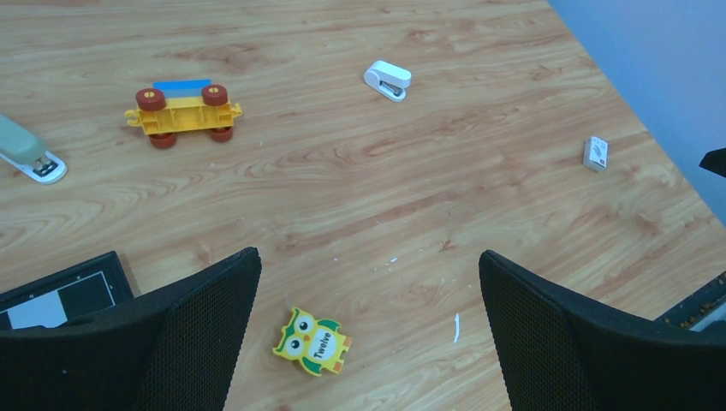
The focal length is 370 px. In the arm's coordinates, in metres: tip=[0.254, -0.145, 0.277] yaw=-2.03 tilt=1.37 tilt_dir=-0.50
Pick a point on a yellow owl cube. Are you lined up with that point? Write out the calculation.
Yellow owl cube: at (313, 342)
Going straight down, the gripper lands at: (309, 343)
Error right in the image: about 0.004 m
Error up in the image: about 0.002 m
Image right, in the arm's axes = (cos(yaw), sin(yaw)) = (cos(-2.03), sin(-2.03)) = (-0.443, -0.896)
Image up, in the arm's axes = (-sin(yaw), cos(yaw)) = (0.896, -0.443)
Move = error right * image right + error up * image up = 0.004 * (-0.443, -0.896) + 0.002 * (0.896, -0.443) = (0.000, -0.004) m
Target = tip + move = (0.254, -0.145) + (0.000, -0.004) = (0.254, -0.149) m
Distance to move = sqrt(0.000^2 + (-0.004)^2) = 0.004 m
Lined up (within 0.02 m)? 0.004 < 0.02, so yes
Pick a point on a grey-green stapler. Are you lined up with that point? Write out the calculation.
Grey-green stapler: at (27, 156)
Going straight down, the gripper lands at: (309, 343)
Error right in the image: about -0.282 m
Error up in the image: about 0.143 m
Image right, in the arm's axes = (cos(yaw), sin(yaw)) = (cos(-2.03), sin(-2.03)) = (-0.443, -0.896)
Image up, in the arm's axes = (-sin(yaw), cos(yaw)) = (0.896, -0.443)
Move = error right * image right + error up * image up = -0.282 * (-0.443, -0.896) + 0.143 * (0.896, -0.443) = (0.253, 0.189) m
Target = tip + move = (0.254, -0.145) + (0.253, 0.189) = (0.507, 0.044) m
Distance to move = sqrt(0.253^2 + 0.189^2) = 0.316 m
Lined up (within 0.02 m)? 0.316 >= 0.02, so no
